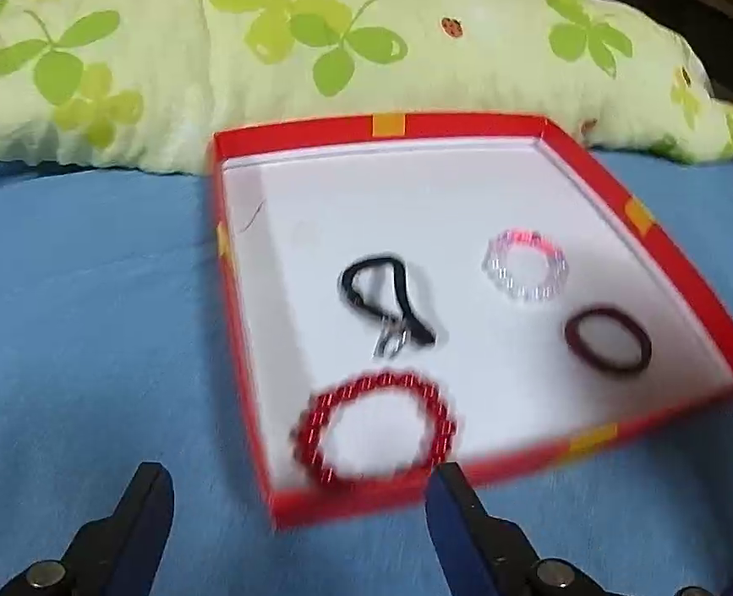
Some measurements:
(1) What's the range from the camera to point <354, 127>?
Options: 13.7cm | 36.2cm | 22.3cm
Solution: 36.2cm
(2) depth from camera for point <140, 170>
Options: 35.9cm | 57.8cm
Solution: 35.9cm
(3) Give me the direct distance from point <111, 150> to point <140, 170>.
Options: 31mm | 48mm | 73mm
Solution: 31mm
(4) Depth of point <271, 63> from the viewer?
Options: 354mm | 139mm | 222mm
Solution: 354mm
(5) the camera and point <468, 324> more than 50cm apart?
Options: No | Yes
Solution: No
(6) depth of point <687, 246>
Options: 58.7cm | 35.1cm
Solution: 35.1cm
